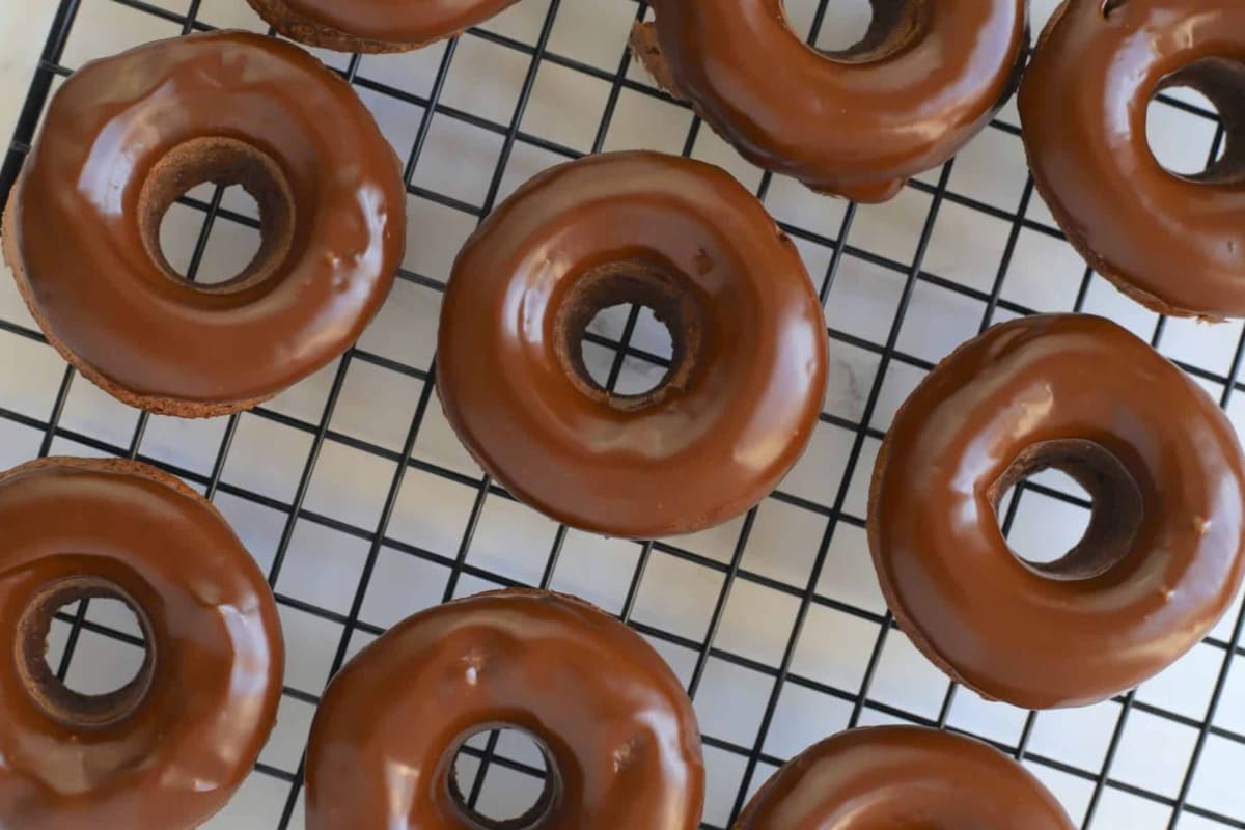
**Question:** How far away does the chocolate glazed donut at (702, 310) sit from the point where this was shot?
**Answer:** About 32.9 cm from the camera.

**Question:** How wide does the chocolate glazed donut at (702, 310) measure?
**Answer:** About 7.6 cm.

